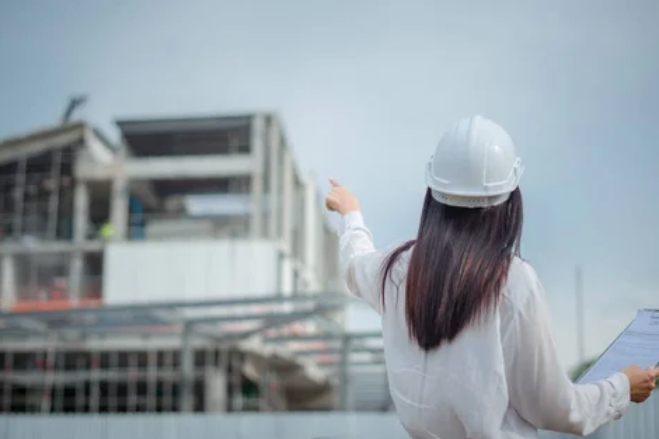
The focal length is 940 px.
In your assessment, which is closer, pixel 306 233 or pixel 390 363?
pixel 390 363

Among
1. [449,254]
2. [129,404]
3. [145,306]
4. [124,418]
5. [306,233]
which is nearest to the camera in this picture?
[449,254]

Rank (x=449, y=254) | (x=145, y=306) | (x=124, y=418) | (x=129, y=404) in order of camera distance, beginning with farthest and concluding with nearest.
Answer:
(x=129, y=404)
(x=145, y=306)
(x=124, y=418)
(x=449, y=254)

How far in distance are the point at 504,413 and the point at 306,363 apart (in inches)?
1275

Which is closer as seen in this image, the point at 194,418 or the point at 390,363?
the point at 390,363

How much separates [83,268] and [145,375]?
424cm

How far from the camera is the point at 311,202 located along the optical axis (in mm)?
38683

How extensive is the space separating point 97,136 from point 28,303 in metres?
5.88

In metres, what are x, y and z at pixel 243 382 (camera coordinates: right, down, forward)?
(-2.71, 5.12, 29.69)

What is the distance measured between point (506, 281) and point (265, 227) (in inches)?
1126

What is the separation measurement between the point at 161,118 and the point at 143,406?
29.3ft

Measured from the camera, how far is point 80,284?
97.7 ft

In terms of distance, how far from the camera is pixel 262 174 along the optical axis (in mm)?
30238

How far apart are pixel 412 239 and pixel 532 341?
0.41 meters

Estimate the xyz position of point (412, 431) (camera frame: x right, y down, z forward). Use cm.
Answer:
(17, 43, 190)

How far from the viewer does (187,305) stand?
18898 mm

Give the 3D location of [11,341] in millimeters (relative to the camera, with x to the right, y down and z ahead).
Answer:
(-9660, 3710, 28683)

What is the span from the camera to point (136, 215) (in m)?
30.7

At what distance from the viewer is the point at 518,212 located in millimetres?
1957

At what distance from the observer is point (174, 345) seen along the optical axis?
28.6 meters

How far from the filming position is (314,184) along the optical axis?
40.2m

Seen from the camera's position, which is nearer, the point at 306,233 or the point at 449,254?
the point at 449,254

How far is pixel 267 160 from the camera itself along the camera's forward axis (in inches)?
1206
